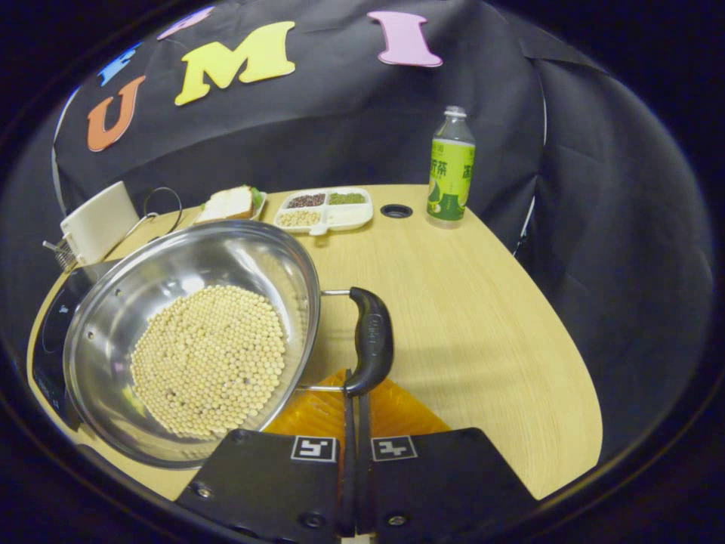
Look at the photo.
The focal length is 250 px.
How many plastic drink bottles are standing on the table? There is one bottle on the table.
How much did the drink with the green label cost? I can't tell its price from the photo.
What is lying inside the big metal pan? A heap of small, round, pale yellow beans is in the pan.
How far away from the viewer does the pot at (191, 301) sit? ~21.8 centimetres.
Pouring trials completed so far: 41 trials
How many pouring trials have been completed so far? So far, 41 trials have been completed.
